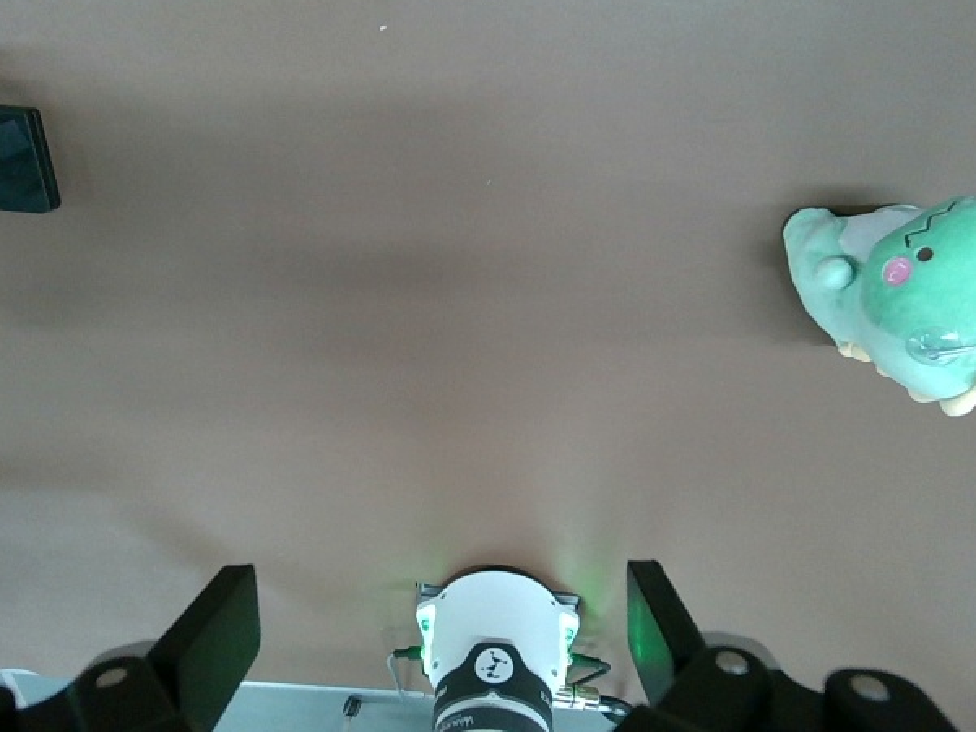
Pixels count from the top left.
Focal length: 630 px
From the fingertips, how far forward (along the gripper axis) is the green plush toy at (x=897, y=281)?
221 mm
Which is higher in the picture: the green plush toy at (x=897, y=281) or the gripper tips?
the green plush toy at (x=897, y=281)
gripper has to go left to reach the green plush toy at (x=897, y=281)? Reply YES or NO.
NO
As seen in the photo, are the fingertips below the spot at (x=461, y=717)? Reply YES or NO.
NO
